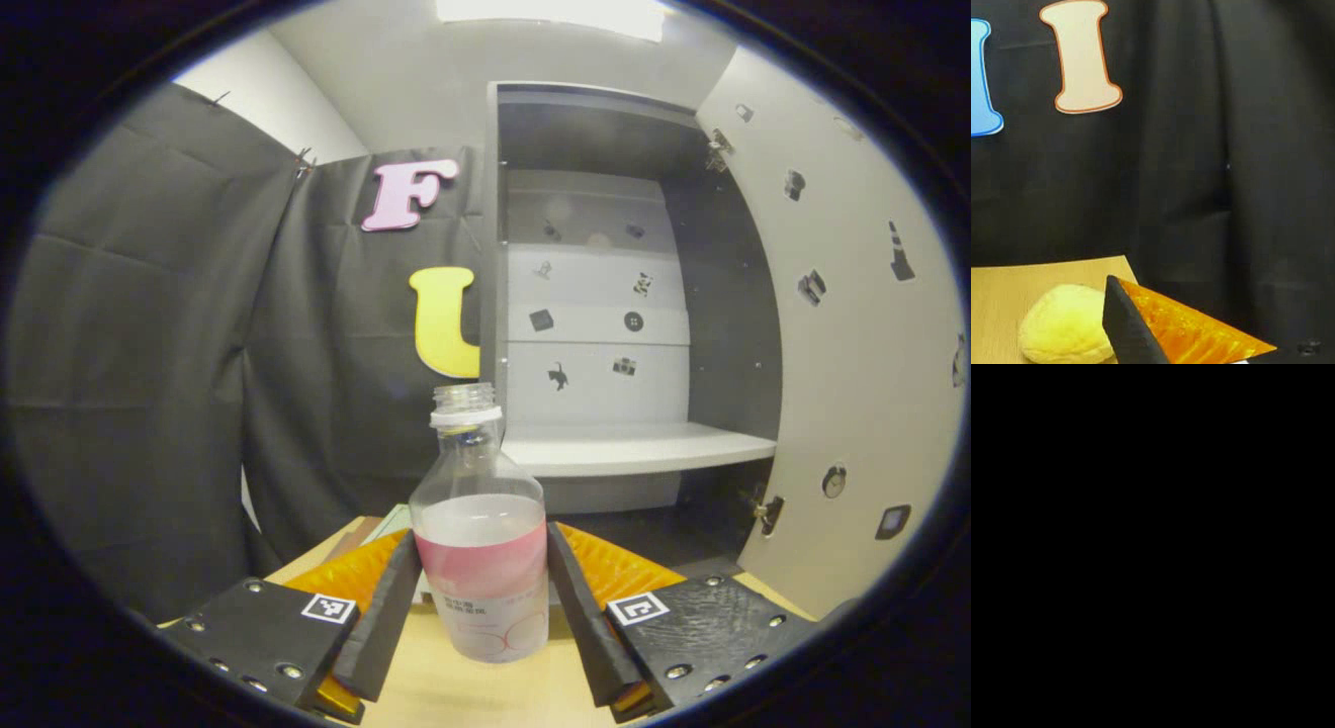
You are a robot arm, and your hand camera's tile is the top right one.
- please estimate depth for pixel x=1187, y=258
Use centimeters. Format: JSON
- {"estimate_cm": 102.8}
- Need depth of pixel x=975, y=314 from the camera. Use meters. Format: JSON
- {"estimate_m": 0.614}
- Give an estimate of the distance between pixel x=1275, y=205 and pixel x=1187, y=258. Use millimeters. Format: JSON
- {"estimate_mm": 349}
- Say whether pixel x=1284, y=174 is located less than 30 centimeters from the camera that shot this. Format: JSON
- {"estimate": false}
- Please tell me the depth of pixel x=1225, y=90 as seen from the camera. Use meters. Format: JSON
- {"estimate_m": 0.806}
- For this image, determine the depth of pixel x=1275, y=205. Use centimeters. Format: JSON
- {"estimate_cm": 77.6}
